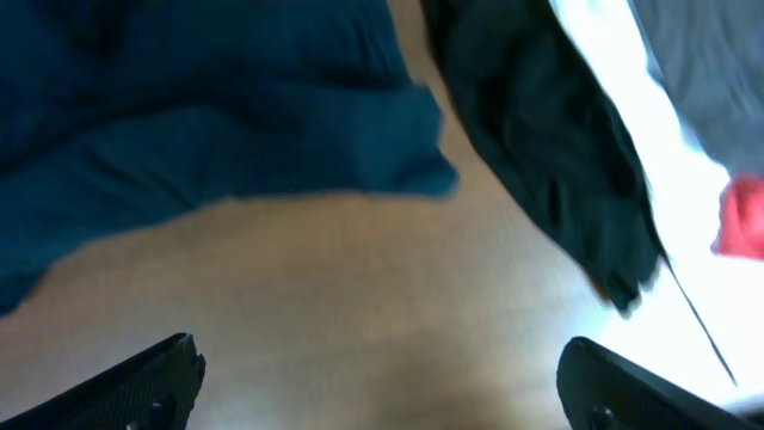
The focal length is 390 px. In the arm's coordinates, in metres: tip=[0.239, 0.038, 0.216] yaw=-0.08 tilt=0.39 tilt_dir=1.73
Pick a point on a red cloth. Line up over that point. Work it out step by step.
Red cloth: pixel (741, 234)
Going straight down, the gripper lands at: (406, 241)
Gap right in the image ≈ 0.246 m
Gap up in the image ≈ 0.011 m
Image right, in the arm's axes = (cos(yaw), sin(yaw)) = (cos(-0.08), sin(-0.08)) = (0.997, -0.080)
Image up, in the arm's axes = (-sin(yaw), cos(yaw)) = (0.080, 0.997)
Move = gap right × image right + gap up × image up = 0.246 × (0.997, -0.080) + 0.011 × (0.080, 0.997) = (0.246, -0.009) m
New position = tip + move = (0.239, 0.038) + (0.246, -0.009) = (0.485, 0.029) m
Distance to move = √(0.246² + (-0.009)²) = 0.246 m
Already lined up (within 0.02 m)? 0.246 ≥ 0.02, so no
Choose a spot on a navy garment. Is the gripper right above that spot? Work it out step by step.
Navy garment: pixel (258, 112)
Going straight down, the gripper lands at: (406, 241)
Gap right in the image ≈ -0.117 m
Gap up in the image ≈ 0.102 m
Image right, in the arm's axes = (cos(yaw), sin(yaw)) = (cos(-0.08), sin(-0.08)) = (0.997, -0.080)
Image up, in the arm's axes = (-sin(yaw), cos(yaw)) = (0.080, 0.997)
Move = gap right × image right + gap up × image up = -0.117 × (0.997, -0.080) + 0.102 × (0.080, 0.997) = (-0.108, 0.111) m
New position = tip + move = (0.239, 0.038) + (-0.108, 0.111) = (0.131, 0.149) m
Distance to move = √((-0.108)² + 0.111²) = 0.155 m
Lined up (within 0.02 m)? 0.155 ≥ 0.02, so no
